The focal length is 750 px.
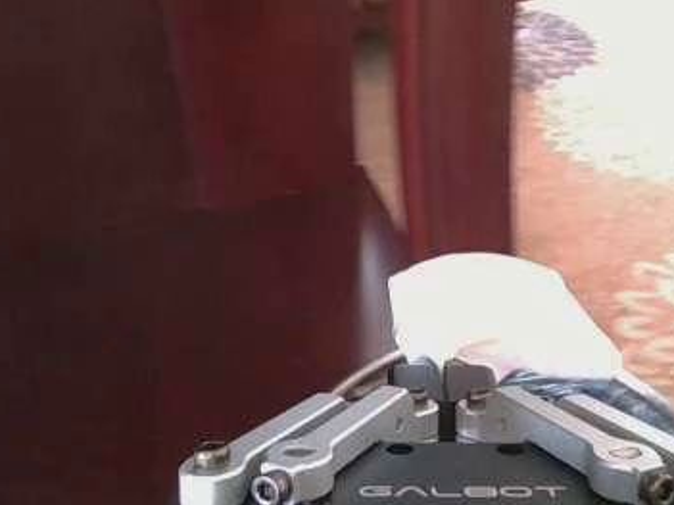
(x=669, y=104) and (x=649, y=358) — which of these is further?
(x=669, y=104)

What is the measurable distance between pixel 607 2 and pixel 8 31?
1.116 meters

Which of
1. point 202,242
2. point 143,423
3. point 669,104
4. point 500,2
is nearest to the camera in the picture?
point 500,2

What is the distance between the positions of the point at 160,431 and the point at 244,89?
34.4cm

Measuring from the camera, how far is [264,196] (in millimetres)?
849

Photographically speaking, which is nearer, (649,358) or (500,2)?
(500,2)

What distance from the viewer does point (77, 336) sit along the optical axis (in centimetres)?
71.3

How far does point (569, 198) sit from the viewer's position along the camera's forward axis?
92.0cm

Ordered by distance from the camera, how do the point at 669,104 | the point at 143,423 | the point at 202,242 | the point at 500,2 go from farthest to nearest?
the point at 669,104
the point at 202,242
the point at 143,423
the point at 500,2

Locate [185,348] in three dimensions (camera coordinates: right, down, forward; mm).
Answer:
(-134, 85, 693)

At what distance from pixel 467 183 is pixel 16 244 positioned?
20.95 inches

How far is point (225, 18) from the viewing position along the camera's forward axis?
0.719m

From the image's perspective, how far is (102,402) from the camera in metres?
0.653

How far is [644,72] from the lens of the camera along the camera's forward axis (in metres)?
1.160

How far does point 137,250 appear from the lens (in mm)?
800

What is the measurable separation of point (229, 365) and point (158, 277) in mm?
147

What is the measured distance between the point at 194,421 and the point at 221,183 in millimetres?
288

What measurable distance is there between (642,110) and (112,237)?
2.493 ft

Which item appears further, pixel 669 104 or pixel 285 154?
pixel 669 104

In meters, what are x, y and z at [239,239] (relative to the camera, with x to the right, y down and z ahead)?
(-0.101, -0.015, 0.805)

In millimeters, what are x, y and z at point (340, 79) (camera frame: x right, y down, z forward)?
(5, -184, 791)

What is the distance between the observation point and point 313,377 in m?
0.655

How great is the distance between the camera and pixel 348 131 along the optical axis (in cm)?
83.0
